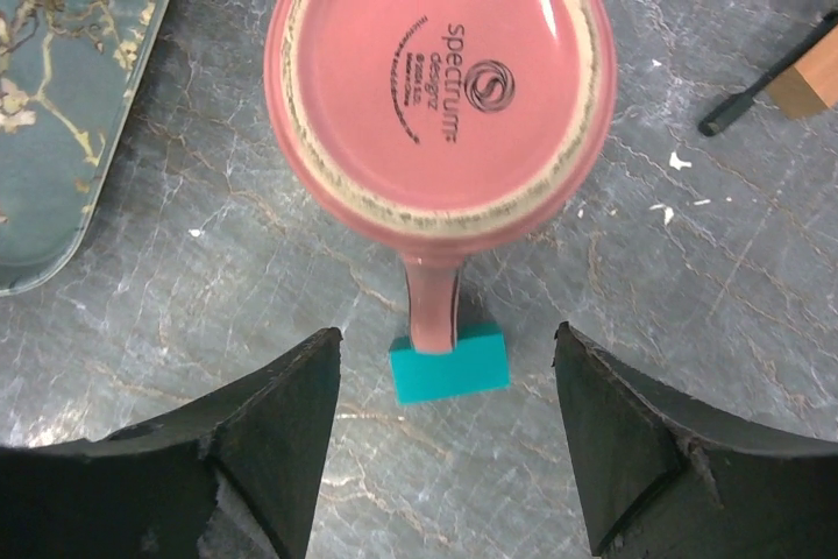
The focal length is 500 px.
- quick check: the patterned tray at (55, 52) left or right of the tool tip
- Left!
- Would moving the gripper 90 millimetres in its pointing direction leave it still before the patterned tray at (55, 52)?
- Yes
